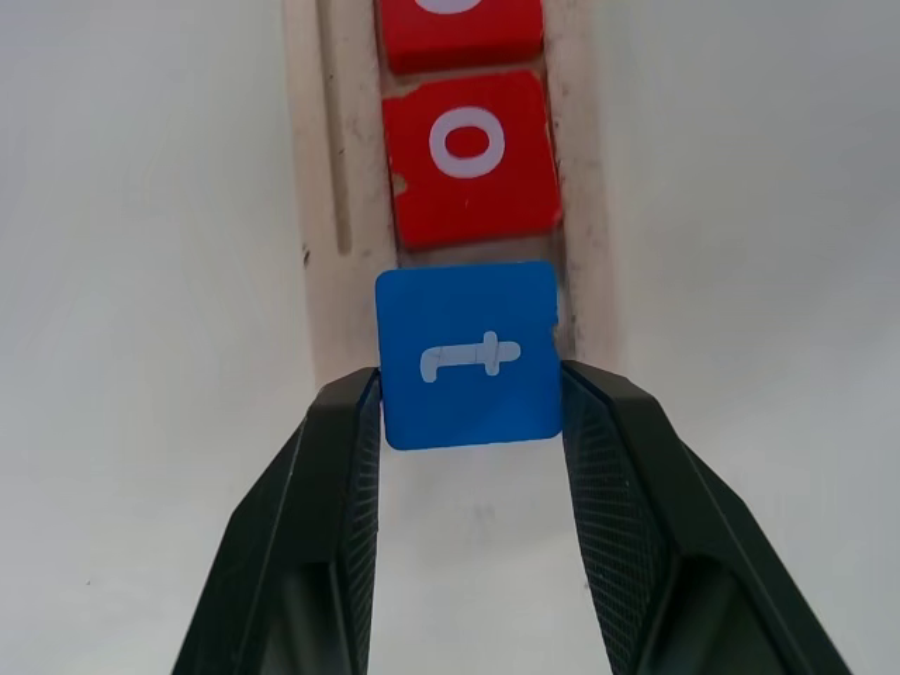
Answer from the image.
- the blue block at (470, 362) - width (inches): 1.1
